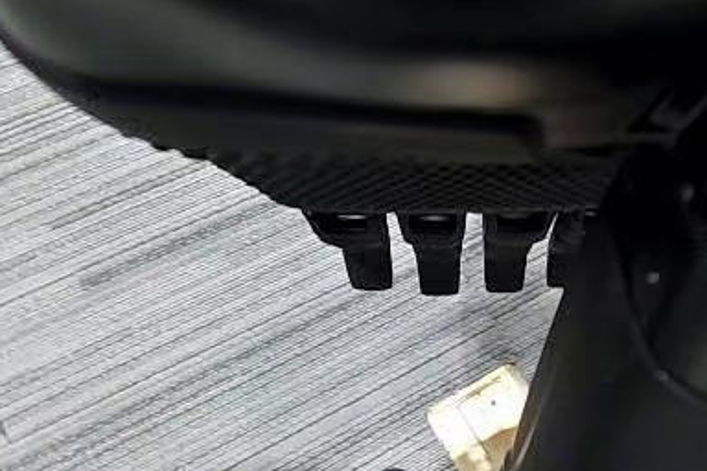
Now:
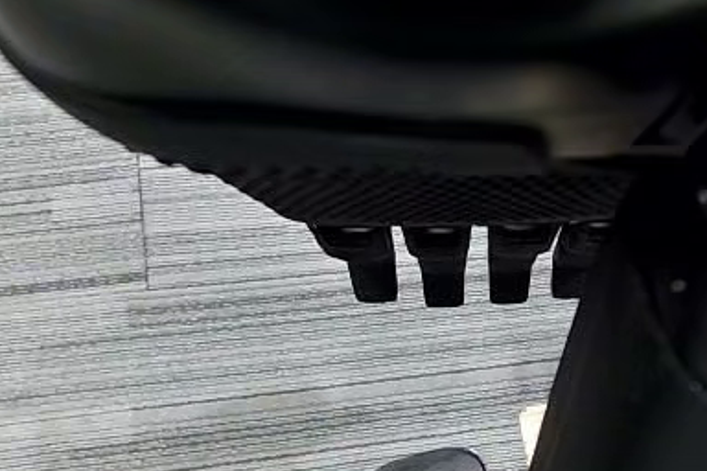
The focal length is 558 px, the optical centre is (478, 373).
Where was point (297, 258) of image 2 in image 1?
[154, 354]
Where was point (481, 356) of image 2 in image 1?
[369, 379]
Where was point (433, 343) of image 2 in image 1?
[320, 384]
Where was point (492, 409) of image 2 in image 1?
[401, 421]
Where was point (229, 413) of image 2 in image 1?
out of view
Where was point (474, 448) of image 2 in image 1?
[398, 463]
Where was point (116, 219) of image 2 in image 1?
out of view
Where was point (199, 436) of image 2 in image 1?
out of view
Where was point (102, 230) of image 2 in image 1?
out of view
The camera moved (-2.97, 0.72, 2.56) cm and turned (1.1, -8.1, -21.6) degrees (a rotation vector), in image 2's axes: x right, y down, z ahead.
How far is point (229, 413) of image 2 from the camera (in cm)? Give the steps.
In image 1: out of view, so can't triangulate
Estimated depth ≈ 54.0 cm
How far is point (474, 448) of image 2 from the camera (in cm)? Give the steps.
In image 1: (398, 463)
Lens distortion: small
Without the rotation = (398, 463) rotated by (-1.1, 8.1, 21.6) degrees = (446, 452)
Parallax in x = 446 − 474 = -28 px
Pixels from centre = 446 − 478 = -32 px
Depth = (focal length × move right − pixels from centre × move ahead) / parallax = (558 × (-2.97) − (-32) × 2.56) / (-28) = (-1657.26 − (-81.92)) / (-28) = -1575.34 / (-28) = 56.3 cm
